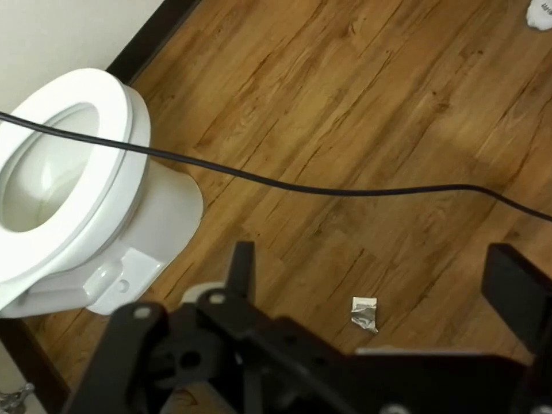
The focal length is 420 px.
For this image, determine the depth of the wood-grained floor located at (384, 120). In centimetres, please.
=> 110.7 cm
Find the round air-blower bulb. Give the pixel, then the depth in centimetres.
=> no round air-blower bulb in view
